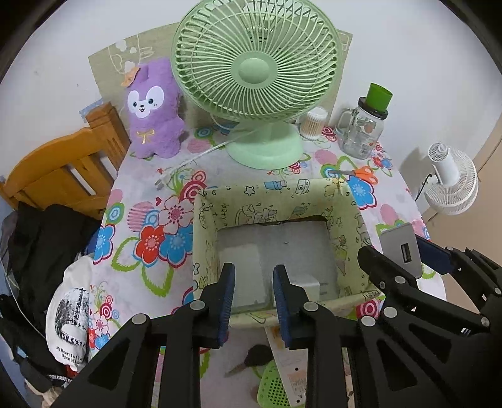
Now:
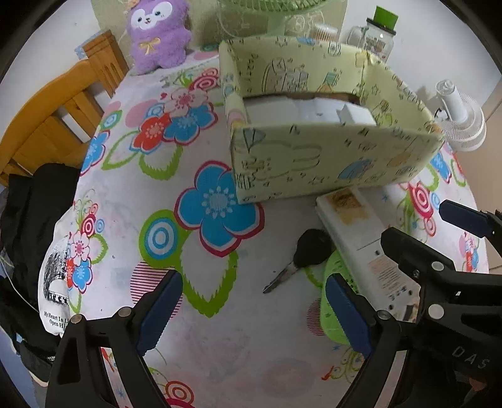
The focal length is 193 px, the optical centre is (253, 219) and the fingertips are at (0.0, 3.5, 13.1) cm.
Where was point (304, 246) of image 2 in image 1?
[253, 354]
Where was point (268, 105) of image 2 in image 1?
[235, 250]
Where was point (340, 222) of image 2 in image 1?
[275, 346]
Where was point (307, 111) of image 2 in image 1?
[276, 238]
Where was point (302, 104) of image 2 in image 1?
[272, 233]
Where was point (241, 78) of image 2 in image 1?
[217, 218]
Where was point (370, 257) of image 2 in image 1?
[291, 371]
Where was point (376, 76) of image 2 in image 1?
[343, 208]
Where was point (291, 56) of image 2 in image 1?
[259, 201]
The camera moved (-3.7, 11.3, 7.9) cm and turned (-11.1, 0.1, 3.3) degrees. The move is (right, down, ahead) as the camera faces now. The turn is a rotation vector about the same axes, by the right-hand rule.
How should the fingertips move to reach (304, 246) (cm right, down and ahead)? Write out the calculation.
In image 1: (253, 354)
Lens distortion: too large to triangulate
Depth ≈ 16.5 cm
Right of the camera ≈ 4.6 cm
Down from the camera ≈ 2.4 cm
Offset = (right, down, depth) - fingertips = (4.6, 2.4, 16.5) - (0.0, 3.5, 13.1) = (4.6, -1.1, 3.4) cm
Between the fingers? no
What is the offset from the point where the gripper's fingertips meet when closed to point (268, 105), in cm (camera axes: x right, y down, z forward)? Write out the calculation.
In image 1: (235, 250)
Lens distortion: too large to triangulate
Depth ≈ 17.4 cm
Right of the camera ≈ 1.6 cm
Down from the camera ≈ -11.8 cm
Offset = (right, down, depth) - fingertips = (1.6, -11.8, 17.4) - (0.0, 3.5, 13.1) = (1.6, -15.3, 4.3) cm
Between the fingers? no
